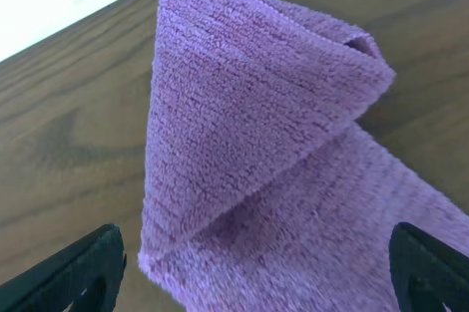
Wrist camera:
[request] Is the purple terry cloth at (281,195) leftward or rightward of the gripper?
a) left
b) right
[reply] b
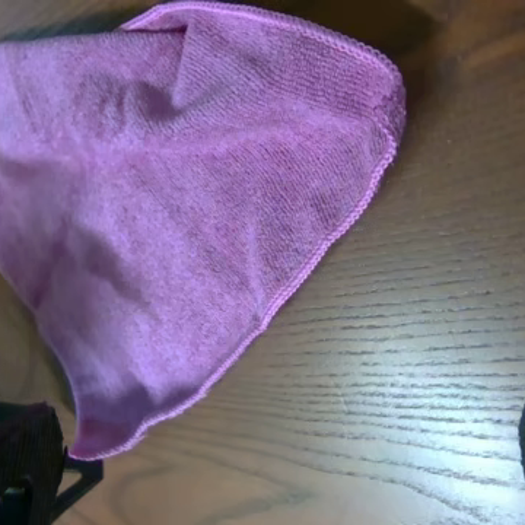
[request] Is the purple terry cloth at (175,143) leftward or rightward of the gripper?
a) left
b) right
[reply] a
